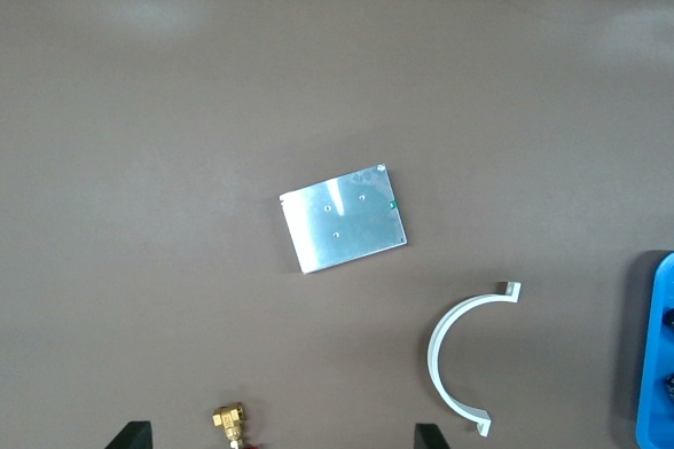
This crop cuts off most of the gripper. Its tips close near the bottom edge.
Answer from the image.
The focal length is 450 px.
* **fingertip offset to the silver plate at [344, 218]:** 4.9 cm right / 10.3 cm up / 37.4 cm forward
